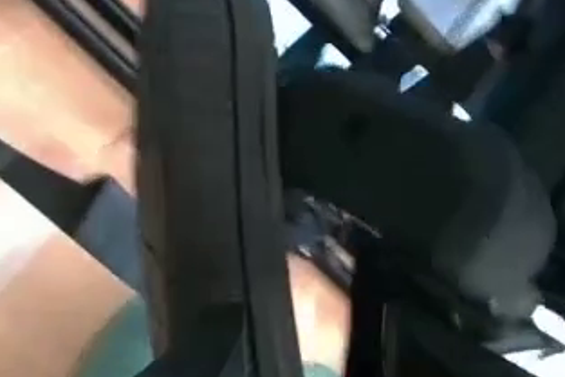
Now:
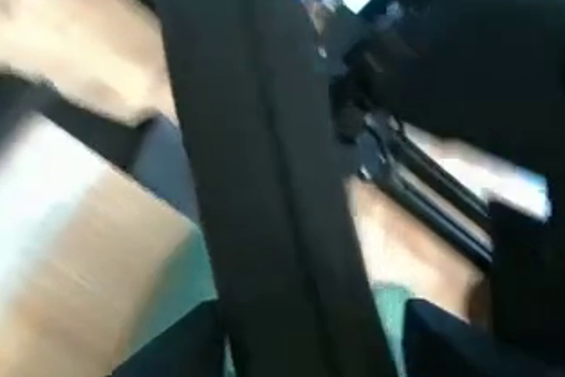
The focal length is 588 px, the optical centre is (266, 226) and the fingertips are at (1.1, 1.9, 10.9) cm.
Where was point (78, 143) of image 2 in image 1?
[26, 203]
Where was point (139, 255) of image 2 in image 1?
[78, 320]
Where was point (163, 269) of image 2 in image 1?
[100, 337]
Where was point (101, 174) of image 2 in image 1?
[47, 235]
